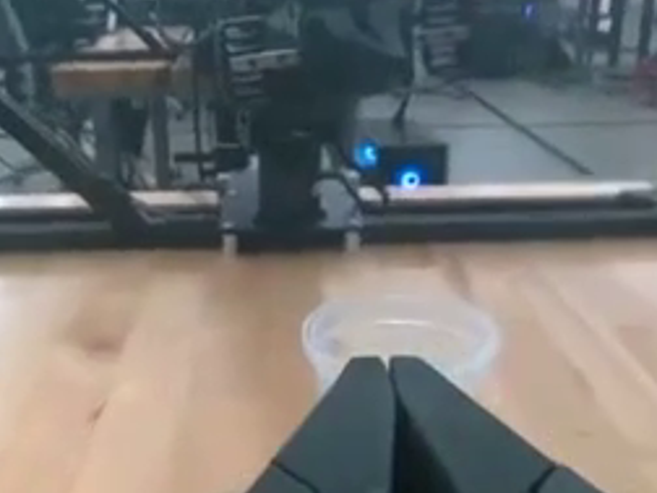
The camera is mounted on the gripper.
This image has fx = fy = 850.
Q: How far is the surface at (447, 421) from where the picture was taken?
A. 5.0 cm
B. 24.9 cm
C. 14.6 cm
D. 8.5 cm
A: D
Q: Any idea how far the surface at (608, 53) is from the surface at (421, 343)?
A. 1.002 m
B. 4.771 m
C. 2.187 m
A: B
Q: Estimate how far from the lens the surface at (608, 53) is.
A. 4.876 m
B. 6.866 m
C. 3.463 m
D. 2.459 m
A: A
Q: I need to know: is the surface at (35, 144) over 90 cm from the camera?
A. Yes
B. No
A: B
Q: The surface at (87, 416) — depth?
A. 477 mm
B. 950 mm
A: A
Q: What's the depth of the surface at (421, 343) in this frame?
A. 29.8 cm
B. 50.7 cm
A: B
